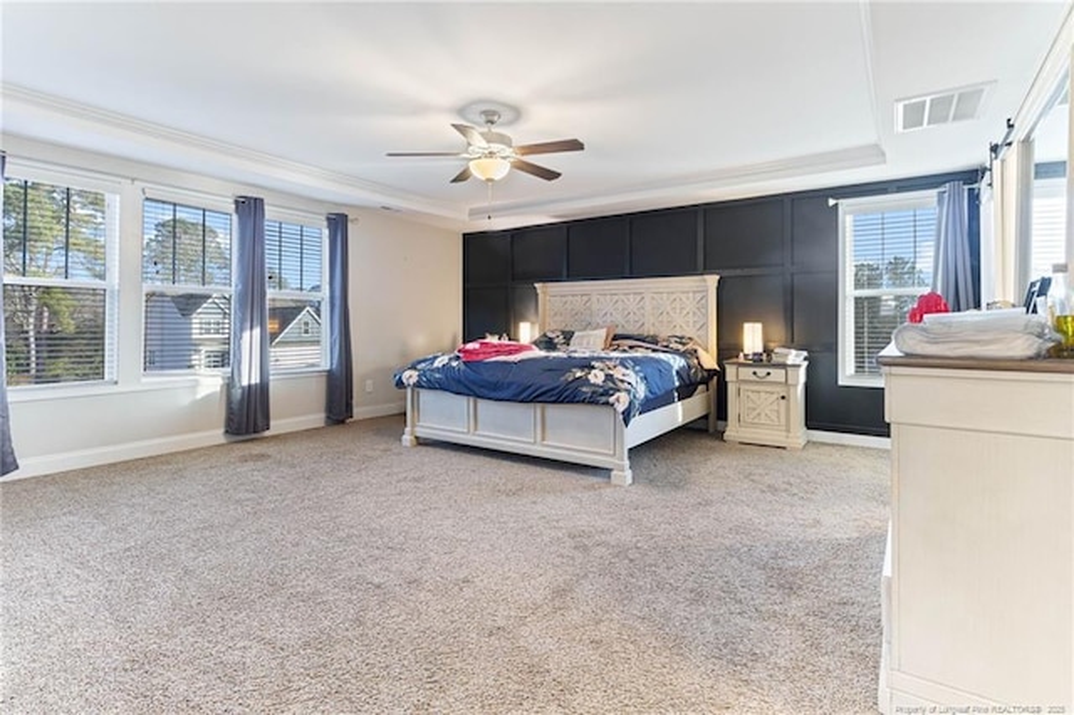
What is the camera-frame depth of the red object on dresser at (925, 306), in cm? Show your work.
Edge pixels: (906, 319), (949, 305)
Real size across the view ~ 21.2 cm
Apparent size = sqrt((949 - 906)**2 + (319 - 305)**2) = 45 px
Focal length ~ 540 px
Depth = focal length * real size / apparent size = 540 * 21.2 / 45 = 254.4 cm
